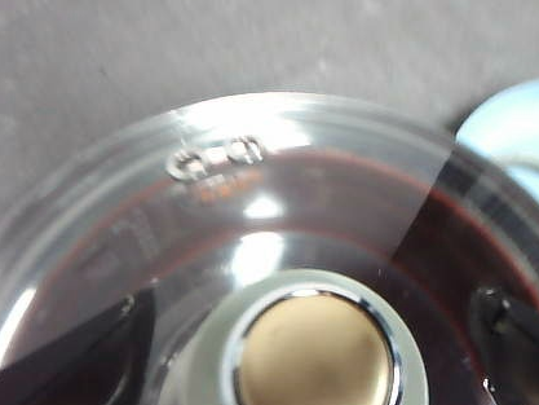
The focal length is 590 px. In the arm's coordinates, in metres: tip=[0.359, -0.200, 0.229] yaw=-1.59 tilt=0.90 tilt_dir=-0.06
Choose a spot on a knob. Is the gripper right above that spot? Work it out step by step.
Knob: at (314, 374)
Spot straight below the gripper: (309, 338)
Error right in the picture ≈ 0.001 m
Error up in the picture ≈ -0.009 m
Picture right, in the arm's axes = (cos(yaw), sin(yaw)) = (cos(-1.59), sin(-1.59)) = (-0.019, -1.000)
Picture up, in the arm's axes = (-sin(yaw), cos(yaw)) = (1.000, -0.019)
Move = error right · picture right + error up · picture up = 0.001 · (-0.019, -1.000) + (-0.009) · (1.000, -0.019) = (-0.009, -0.001) m
Goal = tip + move = (0.359, -0.200) + (-0.009, -0.001) = (0.350, -0.201) m
Length of the move = √((-0.009)² + (-0.001)²) = 0.009 m
Lined up (within 0.02 m)? 0.009 < 0.02, so yes
